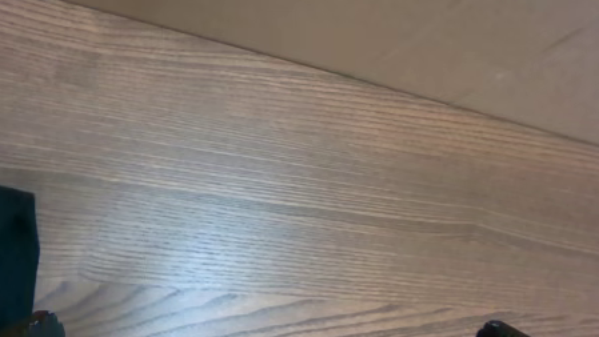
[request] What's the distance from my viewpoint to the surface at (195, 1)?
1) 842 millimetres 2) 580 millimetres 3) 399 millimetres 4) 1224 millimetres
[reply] 3
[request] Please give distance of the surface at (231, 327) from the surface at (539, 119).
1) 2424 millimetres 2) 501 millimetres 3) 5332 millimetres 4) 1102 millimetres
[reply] 2
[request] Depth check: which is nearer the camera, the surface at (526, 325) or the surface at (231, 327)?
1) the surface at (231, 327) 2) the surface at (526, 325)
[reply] 1
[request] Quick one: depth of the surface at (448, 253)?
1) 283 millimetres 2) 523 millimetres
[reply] 2
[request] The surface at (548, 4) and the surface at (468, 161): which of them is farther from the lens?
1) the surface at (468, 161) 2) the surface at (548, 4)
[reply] 1
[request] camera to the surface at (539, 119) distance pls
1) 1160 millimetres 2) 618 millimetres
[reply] 2
